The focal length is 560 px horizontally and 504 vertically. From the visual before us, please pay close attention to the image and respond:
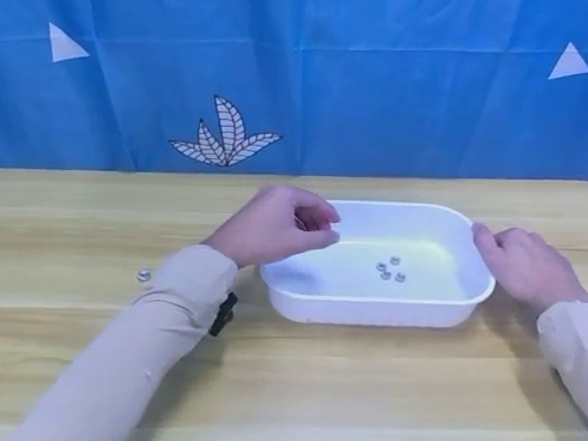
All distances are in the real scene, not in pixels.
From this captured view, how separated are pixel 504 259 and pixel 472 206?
205mm

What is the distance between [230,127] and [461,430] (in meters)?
0.474

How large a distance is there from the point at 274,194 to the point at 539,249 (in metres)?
0.282

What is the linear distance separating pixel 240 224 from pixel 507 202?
433 mm

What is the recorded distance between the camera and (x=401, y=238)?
2.368ft

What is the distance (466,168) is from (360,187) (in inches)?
6.36

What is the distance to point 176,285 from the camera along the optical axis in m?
0.458

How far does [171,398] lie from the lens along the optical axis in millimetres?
545

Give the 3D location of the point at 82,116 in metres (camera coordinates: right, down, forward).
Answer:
(-0.282, -0.153, 0.740)

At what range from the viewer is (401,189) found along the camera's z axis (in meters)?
0.786

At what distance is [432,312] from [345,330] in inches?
3.64

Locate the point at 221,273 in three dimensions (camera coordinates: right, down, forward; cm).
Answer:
(-6.0, 4.9, 47.2)

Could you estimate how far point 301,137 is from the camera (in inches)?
29.71

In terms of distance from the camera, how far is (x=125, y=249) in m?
0.653

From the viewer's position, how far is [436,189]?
794 millimetres

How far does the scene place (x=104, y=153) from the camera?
78.7cm

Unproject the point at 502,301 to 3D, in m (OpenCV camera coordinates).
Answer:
(0.233, 0.099, 0.641)

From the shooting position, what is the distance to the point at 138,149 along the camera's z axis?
78.4cm
